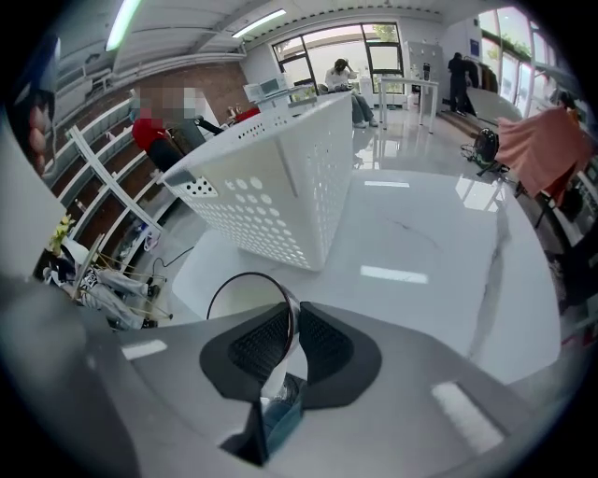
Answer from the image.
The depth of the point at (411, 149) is 120 cm.
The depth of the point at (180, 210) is 179 cm.
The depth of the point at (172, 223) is 163 cm.
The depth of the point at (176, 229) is 149 cm.
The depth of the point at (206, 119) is 201 cm.
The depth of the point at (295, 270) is 27 cm.
